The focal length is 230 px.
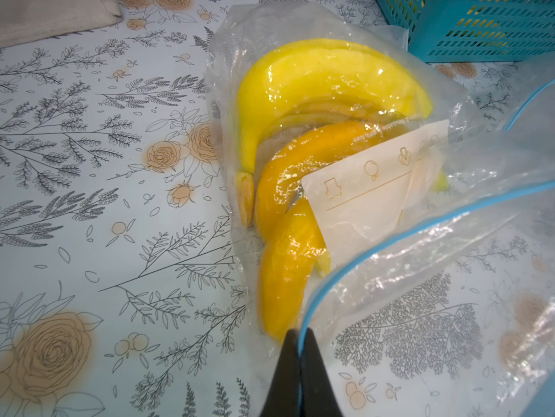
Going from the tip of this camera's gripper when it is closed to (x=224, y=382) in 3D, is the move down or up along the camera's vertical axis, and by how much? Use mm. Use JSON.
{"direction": "down", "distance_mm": 56}

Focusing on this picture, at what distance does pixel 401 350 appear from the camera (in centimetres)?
17.2

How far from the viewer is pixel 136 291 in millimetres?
171

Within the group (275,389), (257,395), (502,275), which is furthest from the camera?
(502,275)

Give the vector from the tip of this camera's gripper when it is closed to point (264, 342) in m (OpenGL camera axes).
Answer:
(-0.016, -0.038, -0.071)

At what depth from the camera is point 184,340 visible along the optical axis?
0.163 metres

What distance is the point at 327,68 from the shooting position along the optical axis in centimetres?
14.6

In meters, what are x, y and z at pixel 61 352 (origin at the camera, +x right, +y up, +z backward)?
(-0.132, -0.082, -0.155)

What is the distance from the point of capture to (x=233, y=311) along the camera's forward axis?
17.2cm

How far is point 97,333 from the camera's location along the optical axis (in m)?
0.160

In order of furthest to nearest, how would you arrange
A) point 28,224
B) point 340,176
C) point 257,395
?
point 28,224, point 257,395, point 340,176

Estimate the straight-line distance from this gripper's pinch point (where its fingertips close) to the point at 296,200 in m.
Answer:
0.072

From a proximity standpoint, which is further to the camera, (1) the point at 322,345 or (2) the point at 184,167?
(2) the point at 184,167

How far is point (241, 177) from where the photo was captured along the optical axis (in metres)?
0.159

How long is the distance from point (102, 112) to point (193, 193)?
0.110 m

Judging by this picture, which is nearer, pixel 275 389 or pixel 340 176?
pixel 275 389

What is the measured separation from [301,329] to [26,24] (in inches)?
13.38

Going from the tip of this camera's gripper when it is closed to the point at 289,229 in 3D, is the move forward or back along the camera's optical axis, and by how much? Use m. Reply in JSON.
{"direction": "forward", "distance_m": 0.036}

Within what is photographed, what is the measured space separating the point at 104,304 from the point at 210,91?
7.56 inches

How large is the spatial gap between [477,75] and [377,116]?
28.2cm

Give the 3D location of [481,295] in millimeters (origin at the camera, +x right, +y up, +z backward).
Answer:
(180, -72, -193)

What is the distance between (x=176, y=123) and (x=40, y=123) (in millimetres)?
104

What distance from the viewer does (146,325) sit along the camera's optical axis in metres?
0.164

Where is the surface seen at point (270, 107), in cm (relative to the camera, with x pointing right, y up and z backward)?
(-0.4, 6.0, -14.8)

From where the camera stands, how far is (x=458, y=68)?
0.305 metres

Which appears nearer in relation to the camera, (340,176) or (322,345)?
(340,176)

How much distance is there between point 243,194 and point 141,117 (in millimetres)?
135
